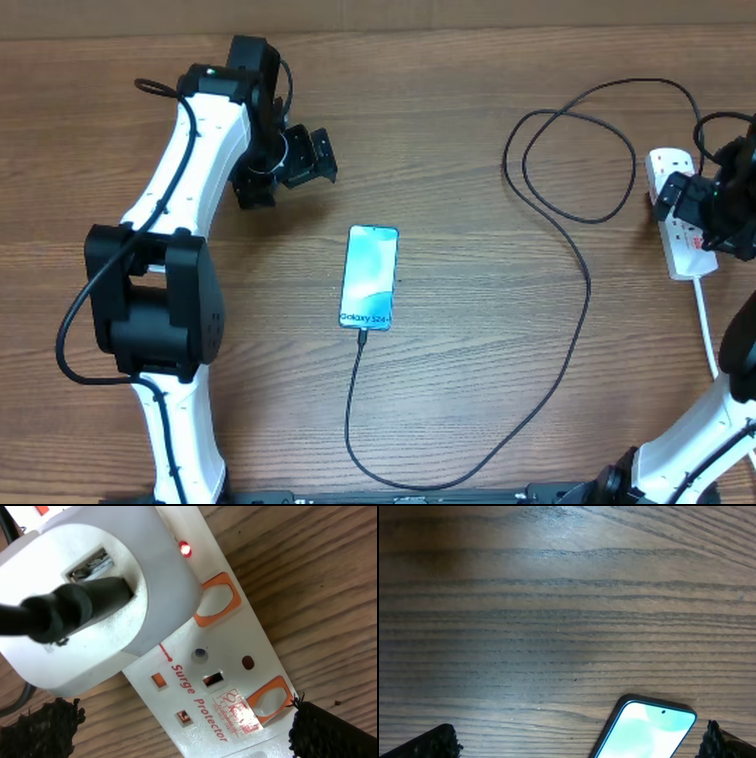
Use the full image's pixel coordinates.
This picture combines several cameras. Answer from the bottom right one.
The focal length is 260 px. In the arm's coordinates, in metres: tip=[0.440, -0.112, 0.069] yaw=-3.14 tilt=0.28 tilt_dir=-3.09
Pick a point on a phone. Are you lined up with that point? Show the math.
Phone: at (641, 742)
Spot straight below the gripper: (548, 652)
Error right in the image ≈ 0.072 m
Error up in the image ≈ -0.088 m
Image right, in the arm's axes = (cos(yaw), sin(yaw)) = (cos(-3.14), sin(-3.14)) = (-1.000, -0.002)
Image up, in the arm's axes = (-sin(yaw), cos(yaw)) = (0.002, -1.000)
Move = error right × image right + error up × image up = 0.072 × (-1.000, -0.002) + (-0.088) × (0.002, -1.000) = (-0.072, 0.088) m
Goal = tip + move = (0.440, -0.112) + (-0.072, 0.088) = (0.368, -0.024) m
Distance to move = √((-0.072)² + 0.088²) = 0.114 m
Lined up (within 0.02 m)? 0.114 ≥ 0.02, so no
